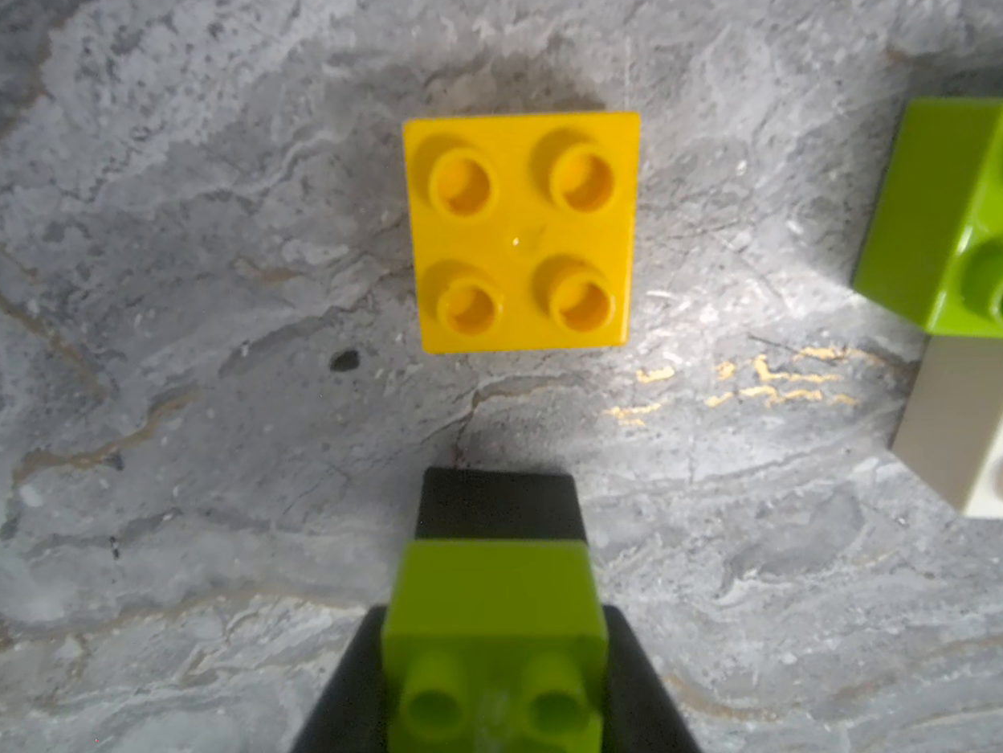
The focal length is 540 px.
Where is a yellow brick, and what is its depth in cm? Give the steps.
Position in the image: (523, 188)
Edges: (413, 236), (634, 228)
Apparent size = √((634 - 413)² + (236 - 228)²) = 221 px
Actual size ≈ 3.1 cm
Distance = focal length × actual size / apparent size = 540 × 3.1 / 221 = 7.6 cm
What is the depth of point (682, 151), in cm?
9.2
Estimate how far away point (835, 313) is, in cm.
10.3
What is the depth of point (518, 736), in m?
0.08
